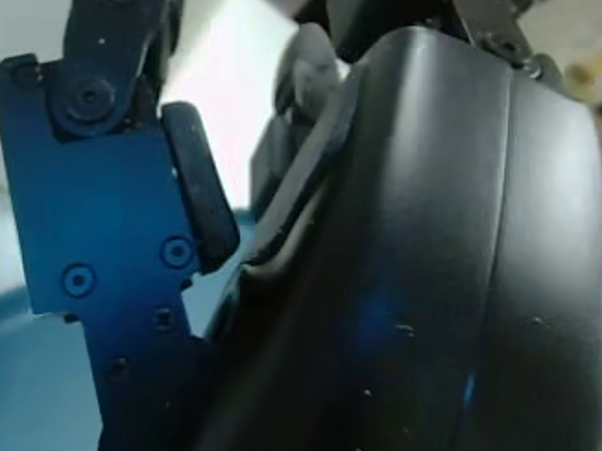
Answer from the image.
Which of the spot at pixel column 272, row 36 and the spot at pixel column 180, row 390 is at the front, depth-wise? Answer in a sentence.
When the spot at pixel column 272, row 36 and the spot at pixel column 180, row 390 are compared by distance to the camera, the closer is the spot at pixel column 180, row 390.

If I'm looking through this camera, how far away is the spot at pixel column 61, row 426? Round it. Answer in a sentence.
Measured from the camera, the spot at pixel column 61, row 426 is 19 cm away.

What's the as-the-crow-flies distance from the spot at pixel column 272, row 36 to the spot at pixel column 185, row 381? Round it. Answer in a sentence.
The spot at pixel column 272, row 36 and the spot at pixel column 185, row 381 are 48 cm apart.

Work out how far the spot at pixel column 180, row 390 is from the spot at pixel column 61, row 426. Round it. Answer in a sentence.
Measured point to point, the spot at pixel column 180, row 390 and the spot at pixel column 61, row 426 are 15 cm apart.

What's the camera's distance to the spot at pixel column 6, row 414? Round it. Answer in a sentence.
The spot at pixel column 6, row 414 sits 18 cm from the camera.

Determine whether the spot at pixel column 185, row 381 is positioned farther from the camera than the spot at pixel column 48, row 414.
no

